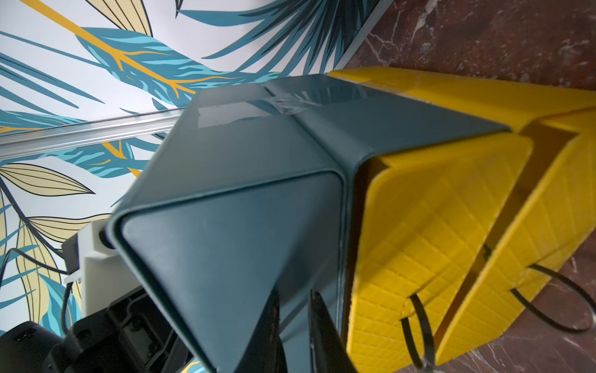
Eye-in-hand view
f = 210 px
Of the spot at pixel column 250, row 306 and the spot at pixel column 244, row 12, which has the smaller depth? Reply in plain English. The spot at pixel column 250, row 306 sits closer.
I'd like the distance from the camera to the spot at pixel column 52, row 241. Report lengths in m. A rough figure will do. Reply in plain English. That's 0.44m.
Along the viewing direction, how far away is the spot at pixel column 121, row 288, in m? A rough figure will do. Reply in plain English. It's about 0.18m away.
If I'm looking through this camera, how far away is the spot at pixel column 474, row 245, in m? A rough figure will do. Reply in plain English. Maybe 0.10m.
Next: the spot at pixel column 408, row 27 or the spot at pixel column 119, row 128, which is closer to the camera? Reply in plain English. The spot at pixel column 408, row 27 is closer.
